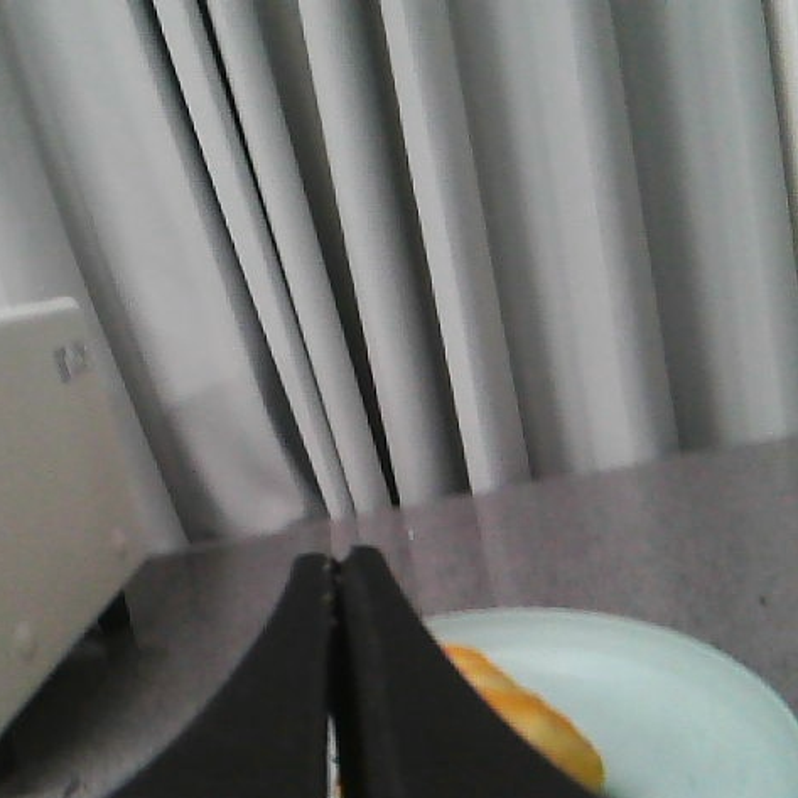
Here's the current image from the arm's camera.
What two moves in the plane at right angles to the fingers would put the TCP in line with the golden-orange bread at (530, 717)? No need to be exact.
Answer:
Translate 6 cm right and 11 cm down.
How much higher or lower than the tool line is the pale green plate at (695, 711), as seen by the wrist camera? No need to be exact.
Answer:
Jog 14 cm down.
How far to go forward till I'm level with the pale green plate at (695, 711)? No need to be exact.
Answer:
About 14 cm along the axis.
How far back from the lens is the golden-orange bread at (530, 717)? No need to be exact.
Answer:
About 26 cm from the camera.
Is the gripper currently to the right of the pale green plate at (695, 711), so that it must move left?
Answer:
Nope.
